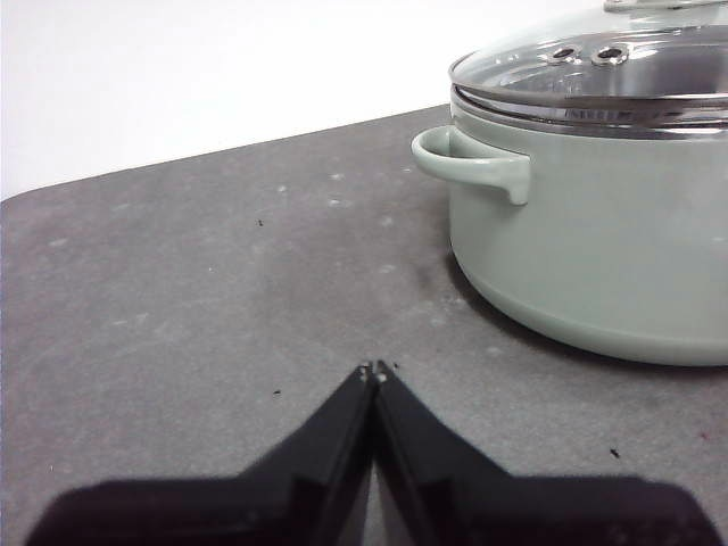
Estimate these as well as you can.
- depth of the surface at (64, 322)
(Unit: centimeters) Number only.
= 40.6
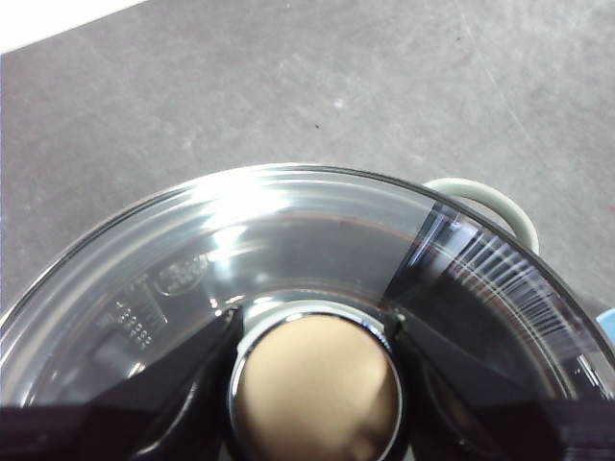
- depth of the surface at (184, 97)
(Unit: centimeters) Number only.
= 43.5
